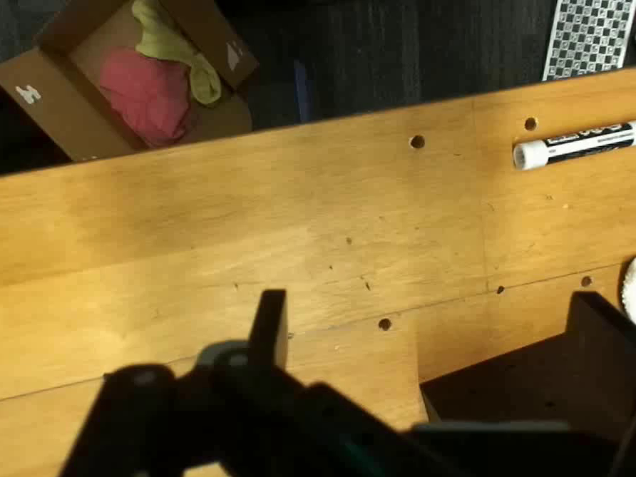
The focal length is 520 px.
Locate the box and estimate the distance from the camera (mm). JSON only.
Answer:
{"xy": [514, 380], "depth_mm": 372}

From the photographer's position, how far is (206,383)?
4.47 inches

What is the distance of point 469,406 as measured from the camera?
362 mm

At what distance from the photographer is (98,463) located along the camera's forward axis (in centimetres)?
8.5

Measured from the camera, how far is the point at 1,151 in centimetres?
101.3

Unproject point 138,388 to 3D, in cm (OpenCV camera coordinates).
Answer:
(-3.5, 2.9, 10.4)

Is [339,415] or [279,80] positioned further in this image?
[279,80]

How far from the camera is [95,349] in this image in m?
0.36

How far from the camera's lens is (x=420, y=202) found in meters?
0.36

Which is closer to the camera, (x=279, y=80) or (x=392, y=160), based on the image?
(x=392, y=160)

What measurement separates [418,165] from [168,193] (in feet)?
0.55

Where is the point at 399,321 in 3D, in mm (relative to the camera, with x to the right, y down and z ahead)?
(60, 61, 383)

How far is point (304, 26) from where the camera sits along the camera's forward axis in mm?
1154

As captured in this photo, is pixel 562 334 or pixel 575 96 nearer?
pixel 575 96

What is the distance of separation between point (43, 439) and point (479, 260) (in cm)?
33.4

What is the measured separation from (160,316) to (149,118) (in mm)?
711

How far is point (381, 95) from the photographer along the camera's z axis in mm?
1215

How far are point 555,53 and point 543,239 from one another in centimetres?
106.9
